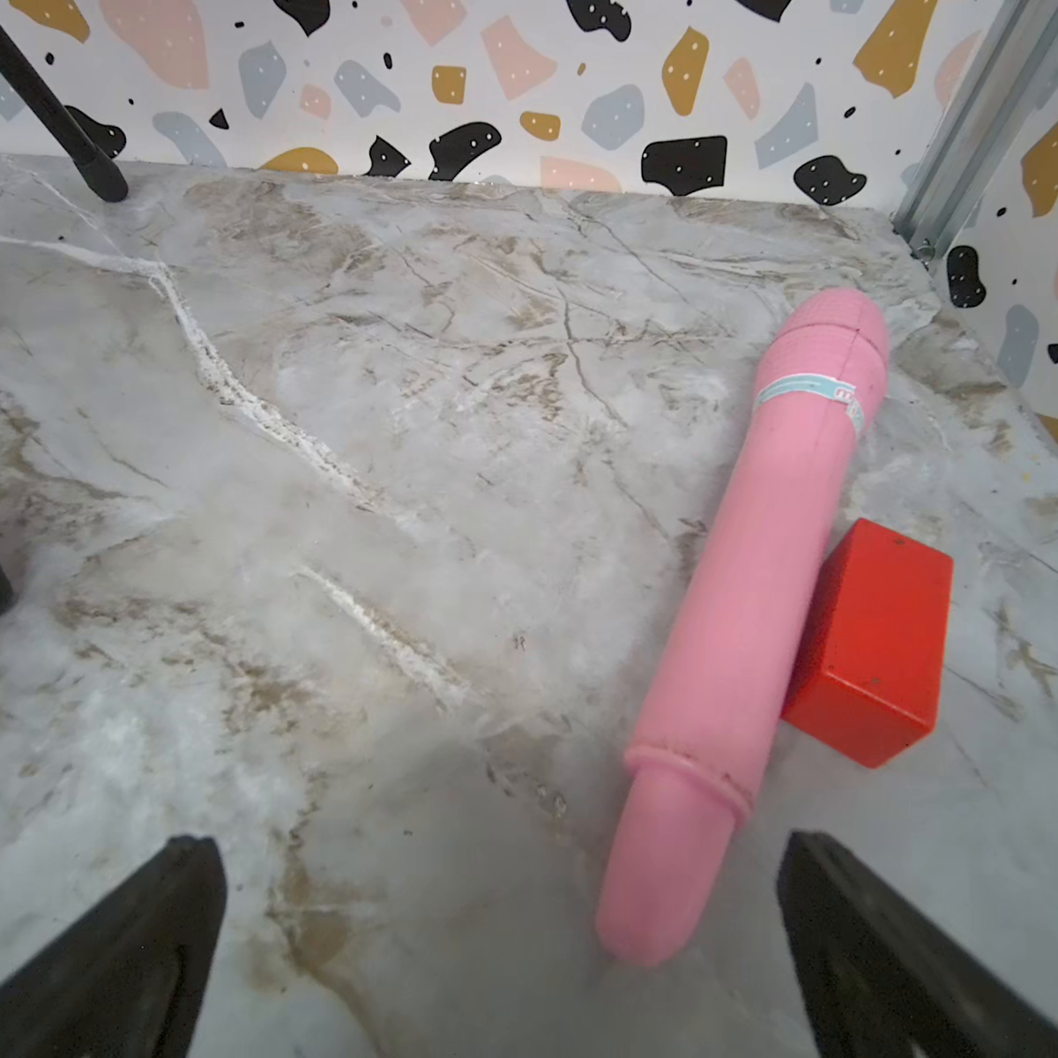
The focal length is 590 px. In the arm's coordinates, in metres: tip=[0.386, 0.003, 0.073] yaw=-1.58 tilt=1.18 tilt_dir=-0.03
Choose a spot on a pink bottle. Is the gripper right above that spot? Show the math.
Pink bottle: pixel (703, 736)
Spot straight below the gripper: (499, 934)
Gap right in the picture ~ 0.047 m
Gap up in the picture ~ 0.032 m
Picture right, in the arm's axes = (cos(yaw), sin(yaw)) = (cos(-1.58), sin(-1.58)) = (-0.009, -1.000)
Picture up, in the arm's axes = (-sin(yaw), cos(yaw)) = (1.000, -0.009)
Move = gap right * picture right + gap up * picture up = 0.047 * (-0.009, -1.000) + 0.032 * (1.000, -0.009) = (0.032, -0.047) m
New position = tip + move = (0.386, 0.003) + (0.032, -0.047) = (0.418, -0.044) m
Length of the move = sqrt(0.032**2 + (-0.047)**2) = 0.057 m
Lined up (within 0.02 m)? 0.057 >= 0.02, so no
